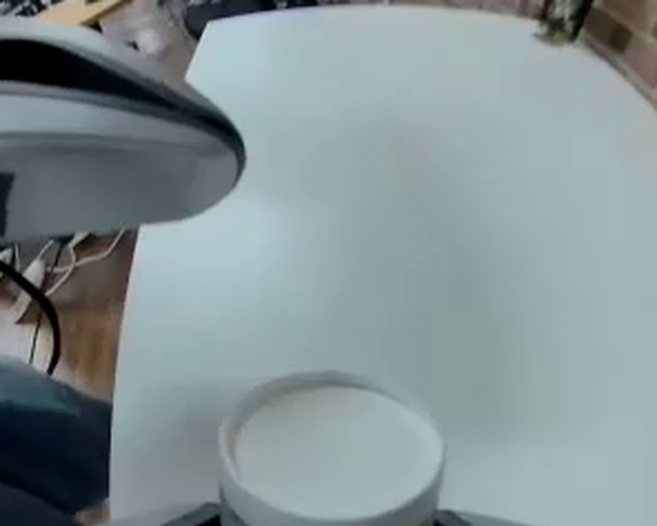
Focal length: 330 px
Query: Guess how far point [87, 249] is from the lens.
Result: I'd estimate 1328 millimetres.
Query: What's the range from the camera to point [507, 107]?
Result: The depth is 318 millimetres.
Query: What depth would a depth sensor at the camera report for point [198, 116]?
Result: Close to 88 millimetres.
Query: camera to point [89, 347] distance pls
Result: 1078 millimetres or so.
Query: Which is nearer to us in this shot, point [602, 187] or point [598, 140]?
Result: point [602, 187]
